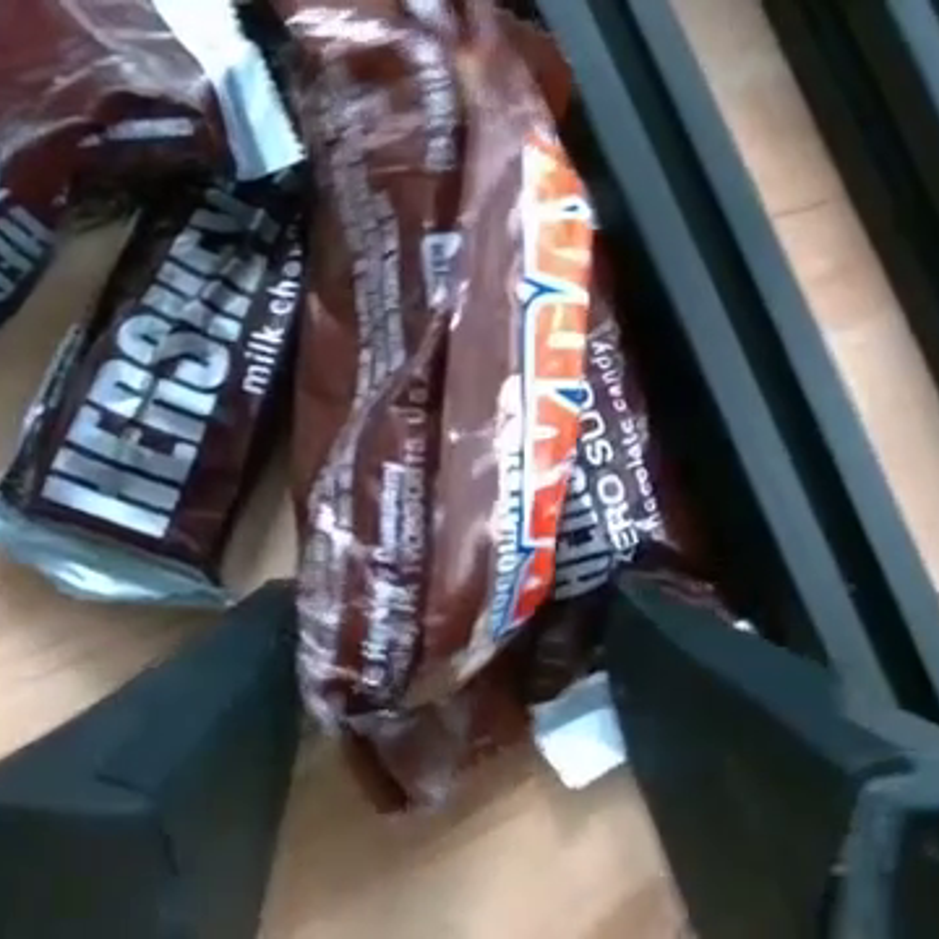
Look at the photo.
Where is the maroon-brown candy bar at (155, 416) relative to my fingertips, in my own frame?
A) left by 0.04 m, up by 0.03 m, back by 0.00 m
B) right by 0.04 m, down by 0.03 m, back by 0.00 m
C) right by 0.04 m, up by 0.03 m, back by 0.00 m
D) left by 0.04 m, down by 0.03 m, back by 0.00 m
A)
